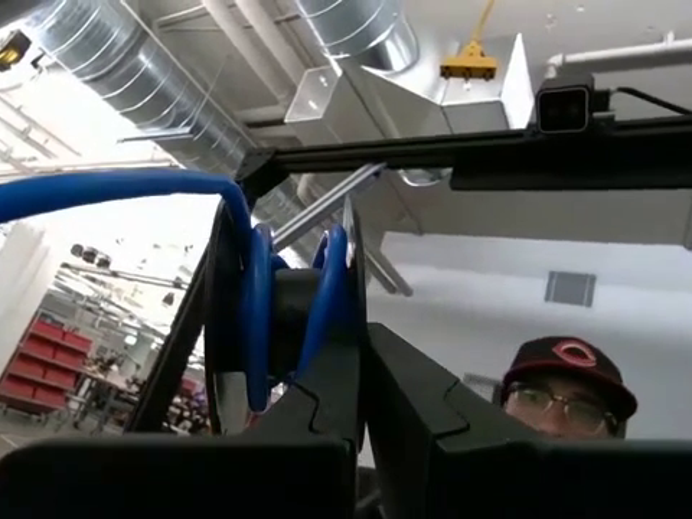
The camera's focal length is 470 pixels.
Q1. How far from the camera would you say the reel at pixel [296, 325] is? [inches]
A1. 4.4 in

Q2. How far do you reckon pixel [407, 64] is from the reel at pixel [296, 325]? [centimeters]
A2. 179.7 cm

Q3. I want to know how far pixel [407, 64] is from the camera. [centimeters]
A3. 173.5 cm

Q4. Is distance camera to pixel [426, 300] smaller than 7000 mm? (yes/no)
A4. yes

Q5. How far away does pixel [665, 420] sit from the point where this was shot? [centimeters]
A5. 290.0 cm

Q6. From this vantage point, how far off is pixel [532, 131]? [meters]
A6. 0.494 m

